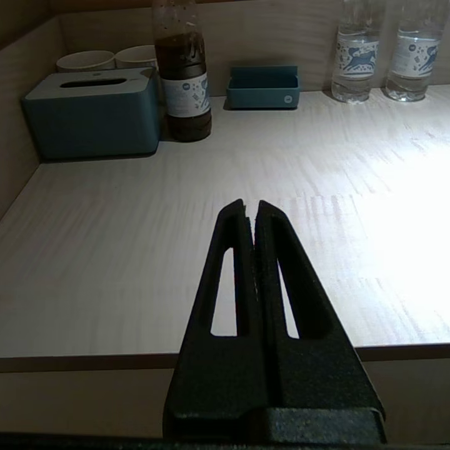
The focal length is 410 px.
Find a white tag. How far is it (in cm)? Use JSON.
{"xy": [186, 91], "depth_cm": 53.5}
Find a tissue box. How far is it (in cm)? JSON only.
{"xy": [92, 116], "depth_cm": 51.8}
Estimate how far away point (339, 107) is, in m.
0.652
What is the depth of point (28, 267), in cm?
39.4
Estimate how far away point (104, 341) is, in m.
0.319
